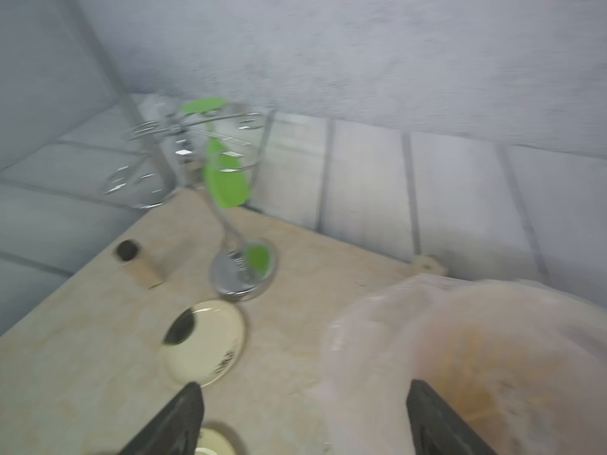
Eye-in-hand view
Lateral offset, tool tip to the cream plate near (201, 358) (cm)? Looks like 18.9 centimetres to the left.
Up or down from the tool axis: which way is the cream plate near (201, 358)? Move the gripper down.
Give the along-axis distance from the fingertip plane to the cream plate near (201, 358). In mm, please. About 254 millimetres along the axis.
